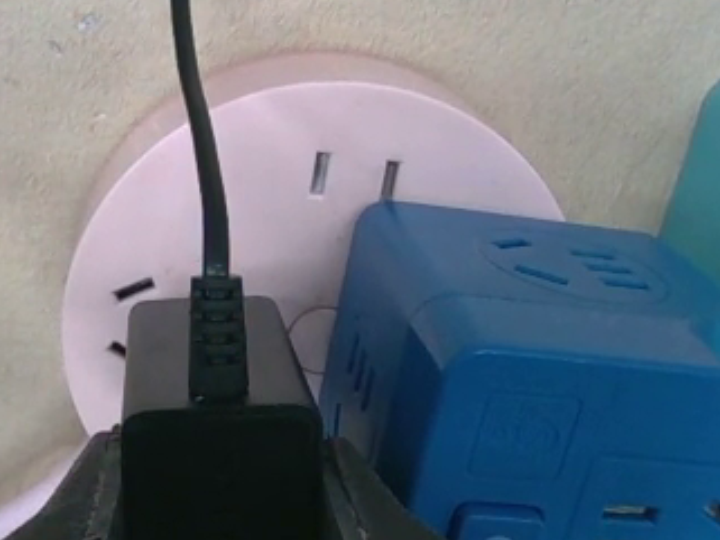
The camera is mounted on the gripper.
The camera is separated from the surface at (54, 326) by 20.8cm.
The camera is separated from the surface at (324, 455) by 13.6cm.
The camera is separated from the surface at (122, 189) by 18.6cm.
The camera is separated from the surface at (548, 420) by 14.0cm.
